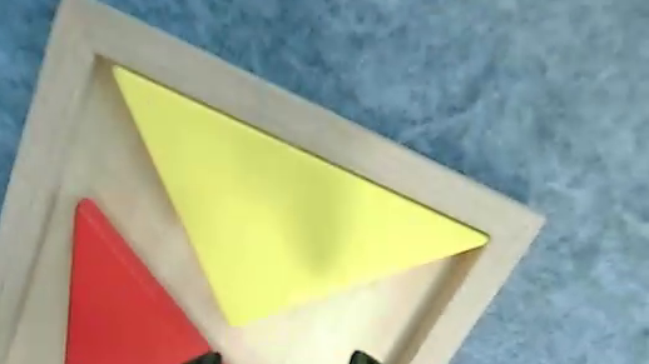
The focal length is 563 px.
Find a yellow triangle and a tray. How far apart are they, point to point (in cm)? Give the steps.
Yellow triangle: pixel (275, 215), depth ≈ 13.4 cm
Tray: pixel (31, 215), depth ≈ 13.7 cm
Offset in the image plane ≈ 5.9 cm
Depth offset = 13.7 − 13.4 = 0.3 cm
Total distance = √(offset in the image plane² + depth offset²) = √(5.9² + 0.3²) = 5.9 cm
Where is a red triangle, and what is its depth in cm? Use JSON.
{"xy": [123, 327], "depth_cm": 14.7}
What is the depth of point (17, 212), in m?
0.137
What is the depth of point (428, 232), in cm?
13.6
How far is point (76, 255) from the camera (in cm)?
13.9
